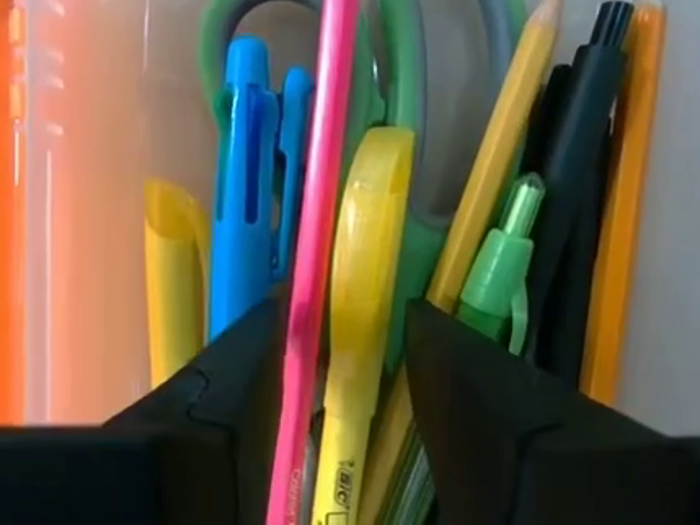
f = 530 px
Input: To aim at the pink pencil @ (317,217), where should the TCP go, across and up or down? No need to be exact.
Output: left 8 millimeters, up 24 millimeters
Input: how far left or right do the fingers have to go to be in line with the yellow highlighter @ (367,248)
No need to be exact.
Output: right 2 millimeters
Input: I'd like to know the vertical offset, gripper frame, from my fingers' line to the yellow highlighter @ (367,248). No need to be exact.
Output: up 20 millimeters
